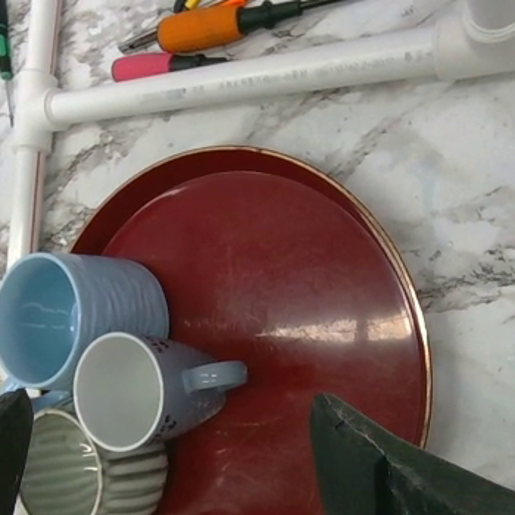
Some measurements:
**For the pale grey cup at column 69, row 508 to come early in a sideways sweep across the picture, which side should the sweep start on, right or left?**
left

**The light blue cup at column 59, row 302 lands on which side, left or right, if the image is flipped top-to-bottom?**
left

